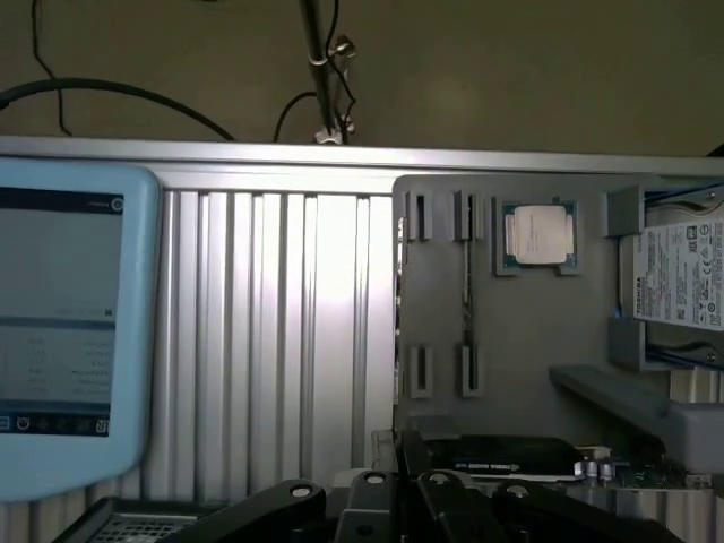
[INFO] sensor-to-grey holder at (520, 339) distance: 0.33m
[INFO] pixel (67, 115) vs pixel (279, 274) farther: pixel (67, 115)
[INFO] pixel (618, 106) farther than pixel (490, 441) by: 0.94m
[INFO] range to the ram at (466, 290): 0.33m
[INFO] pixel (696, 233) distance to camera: 0.25m
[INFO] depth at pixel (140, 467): 0.33m
